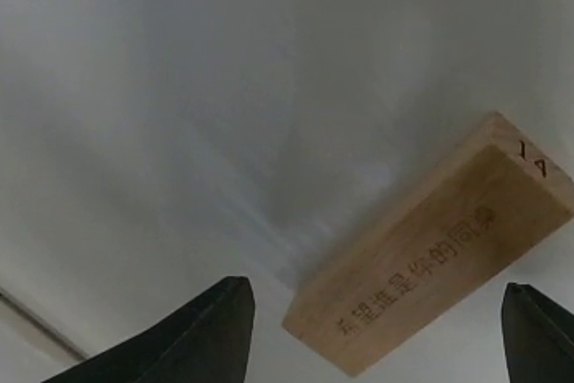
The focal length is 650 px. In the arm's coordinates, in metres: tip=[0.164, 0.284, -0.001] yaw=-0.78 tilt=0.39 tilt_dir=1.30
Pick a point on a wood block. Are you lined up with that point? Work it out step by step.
Wood block: pixel (430, 244)
Where the gripper would land: (374, 290)
Error right in the picture ≈ 0.013 m
Error up in the picture ≈ 0.014 m
Picture right, in the arm's axes = (cos(yaw), sin(yaw)) = (cos(-0.78), sin(-0.78)) = (0.711, -0.703)
Picture up, in the arm's axes = (-sin(yaw), cos(yaw)) = (0.703, 0.711)
Move = error right × picture right + error up × picture up = 0.013 × (0.711, -0.703) + 0.014 × (0.703, 0.711) = (0.019, 0.001) m
Target = tip + move = (0.164, 0.284) + (0.019, 0.001) = (0.183, 0.285) m
Distance to move = √(0.019² + 0.001²) = 0.019 m
Lined up (within 0.02 m)? 0.019 < 0.02, so yes
